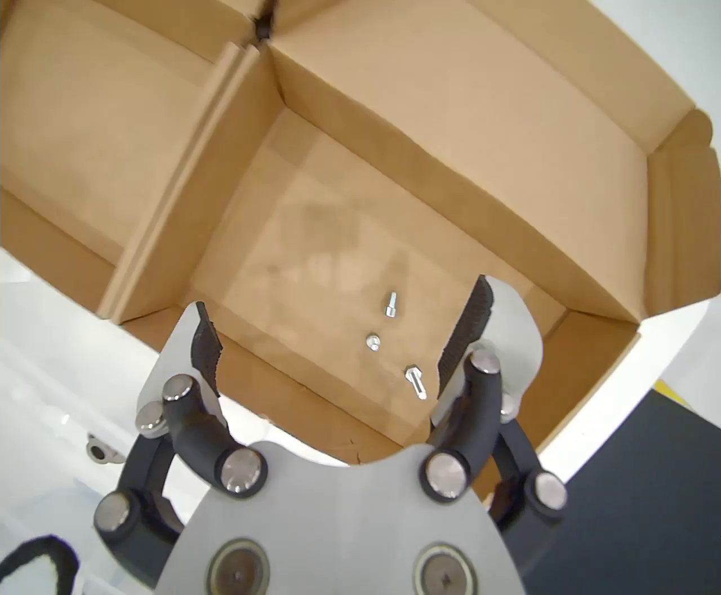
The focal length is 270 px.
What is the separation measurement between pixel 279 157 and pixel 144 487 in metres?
0.227

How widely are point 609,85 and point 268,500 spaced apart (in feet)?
1.312

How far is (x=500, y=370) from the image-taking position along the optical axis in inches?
3.01

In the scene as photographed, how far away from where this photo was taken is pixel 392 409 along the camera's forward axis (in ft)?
0.860

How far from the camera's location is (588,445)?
26.1 cm

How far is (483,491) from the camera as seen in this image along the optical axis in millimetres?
203

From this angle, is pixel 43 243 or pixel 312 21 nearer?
pixel 312 21

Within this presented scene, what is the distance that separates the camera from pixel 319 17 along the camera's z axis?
0.533ft

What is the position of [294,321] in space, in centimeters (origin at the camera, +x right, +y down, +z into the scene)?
(-4.8, 3.1, 25.1)

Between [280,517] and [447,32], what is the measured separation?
0.293 meters

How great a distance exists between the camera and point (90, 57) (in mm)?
216

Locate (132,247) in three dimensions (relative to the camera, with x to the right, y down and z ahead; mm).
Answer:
(-143, -28, 180)

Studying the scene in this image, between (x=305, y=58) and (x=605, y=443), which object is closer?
(x=305, y=58)

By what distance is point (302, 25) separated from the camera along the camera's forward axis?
0.159 metres

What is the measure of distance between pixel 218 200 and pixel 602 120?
357 mm

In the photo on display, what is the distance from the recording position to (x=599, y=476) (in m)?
0.280

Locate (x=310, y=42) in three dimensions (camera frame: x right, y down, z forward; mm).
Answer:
(-20, -149, 157)

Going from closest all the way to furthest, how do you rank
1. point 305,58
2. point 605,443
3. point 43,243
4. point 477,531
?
point 477,531
point 305,58
point 43,243
point 605,443

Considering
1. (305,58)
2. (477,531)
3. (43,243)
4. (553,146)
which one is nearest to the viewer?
(477,531)

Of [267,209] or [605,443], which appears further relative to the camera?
[605,443]

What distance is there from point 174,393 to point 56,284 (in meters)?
0.207

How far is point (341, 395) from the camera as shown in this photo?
0.855 feet

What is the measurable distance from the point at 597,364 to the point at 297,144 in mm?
290
